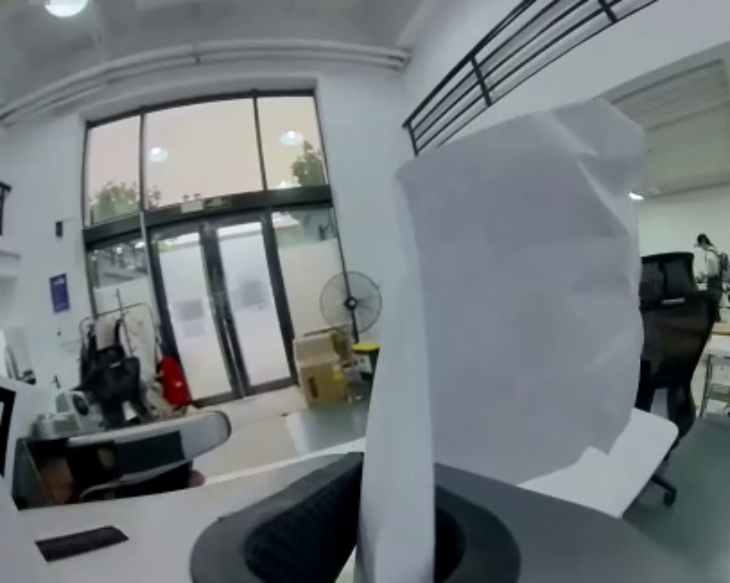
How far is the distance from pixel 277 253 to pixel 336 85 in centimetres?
284.1

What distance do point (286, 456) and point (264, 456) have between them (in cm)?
20.7

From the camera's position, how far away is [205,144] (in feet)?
11.03

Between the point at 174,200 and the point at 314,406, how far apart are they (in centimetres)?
324.5

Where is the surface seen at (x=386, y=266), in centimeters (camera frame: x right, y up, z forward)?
(30.9, 36.3, 388.3)

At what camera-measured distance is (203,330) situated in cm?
322.7

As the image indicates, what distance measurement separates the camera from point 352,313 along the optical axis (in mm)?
3492

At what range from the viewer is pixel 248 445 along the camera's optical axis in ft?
6.92

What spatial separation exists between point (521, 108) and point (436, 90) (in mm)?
1582

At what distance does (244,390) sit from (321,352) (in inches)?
49.37

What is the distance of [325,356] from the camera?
3137mm

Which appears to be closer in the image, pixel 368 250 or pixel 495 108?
pixel 495 108

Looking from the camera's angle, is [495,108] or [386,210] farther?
[386,210]

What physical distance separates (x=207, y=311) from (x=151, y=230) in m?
1.34

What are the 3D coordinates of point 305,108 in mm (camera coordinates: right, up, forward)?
(-929, 2931, 3908)

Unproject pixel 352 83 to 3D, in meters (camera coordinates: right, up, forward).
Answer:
(-0.200, 3.367, 3.869)

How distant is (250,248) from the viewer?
3504 millimetres

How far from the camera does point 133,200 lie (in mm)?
2946

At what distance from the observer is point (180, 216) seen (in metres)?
3.15

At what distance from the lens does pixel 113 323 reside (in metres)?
2.42

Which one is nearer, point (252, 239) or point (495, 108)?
point (495, 108)
